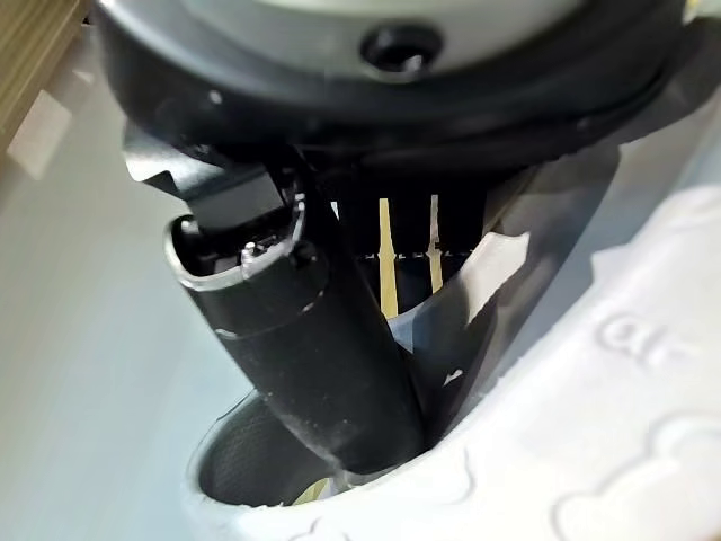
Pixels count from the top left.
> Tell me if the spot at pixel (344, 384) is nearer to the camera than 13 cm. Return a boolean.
True
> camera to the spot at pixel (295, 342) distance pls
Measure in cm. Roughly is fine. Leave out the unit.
6
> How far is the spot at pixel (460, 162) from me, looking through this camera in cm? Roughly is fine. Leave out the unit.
6
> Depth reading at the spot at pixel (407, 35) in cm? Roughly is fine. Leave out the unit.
4
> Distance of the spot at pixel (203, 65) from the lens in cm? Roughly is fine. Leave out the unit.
4
